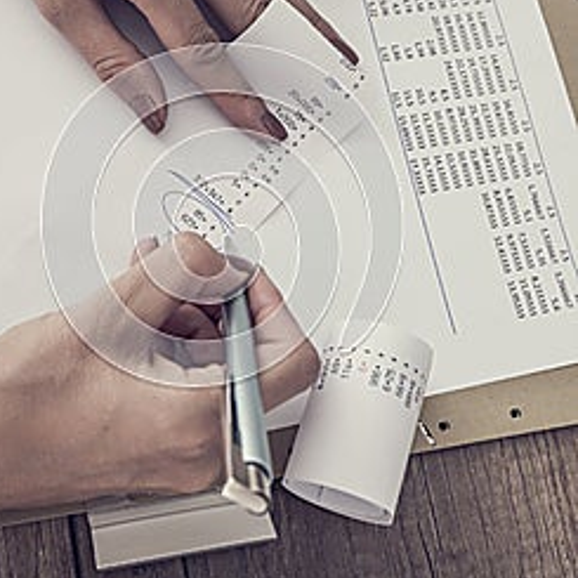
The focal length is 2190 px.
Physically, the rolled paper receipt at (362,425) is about 0.080 metres in length.
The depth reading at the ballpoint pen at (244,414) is 0.848 metres.
